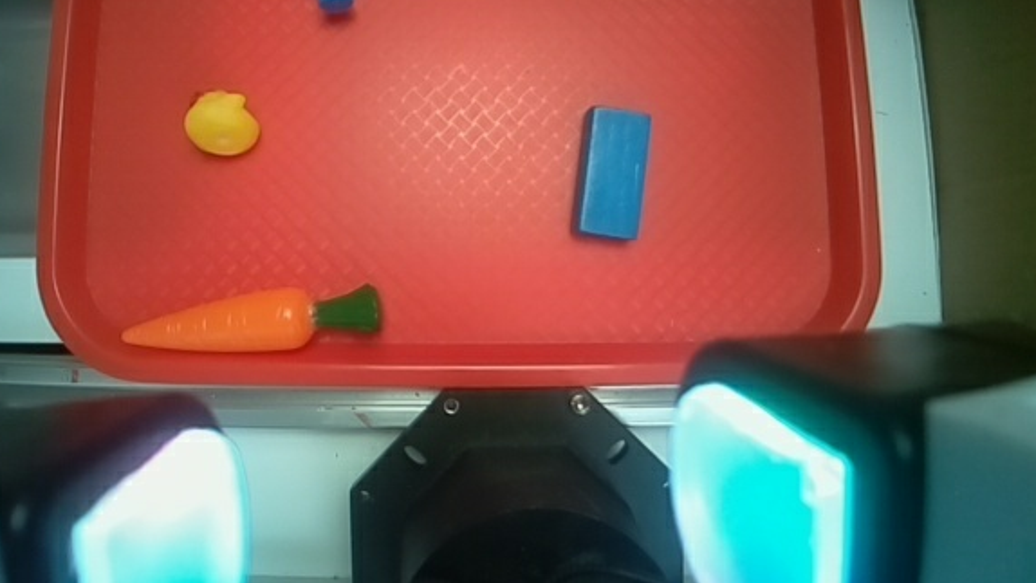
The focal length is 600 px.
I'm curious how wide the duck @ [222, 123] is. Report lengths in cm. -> Maybe 3.4 centimetres.
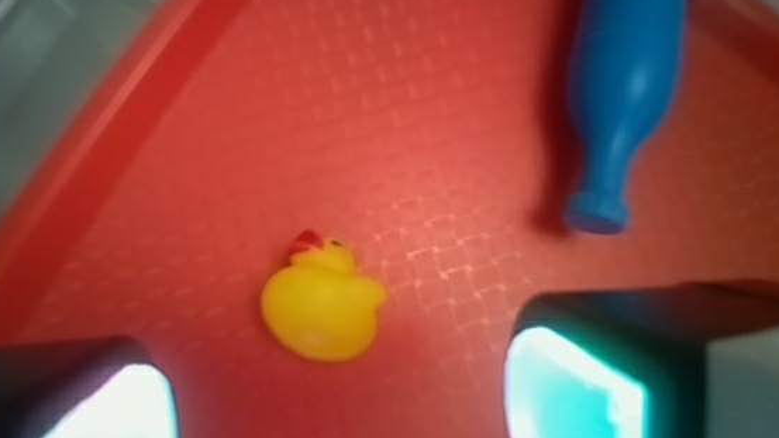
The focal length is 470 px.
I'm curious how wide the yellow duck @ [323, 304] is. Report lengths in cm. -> Maybe 3.1 centimetres.
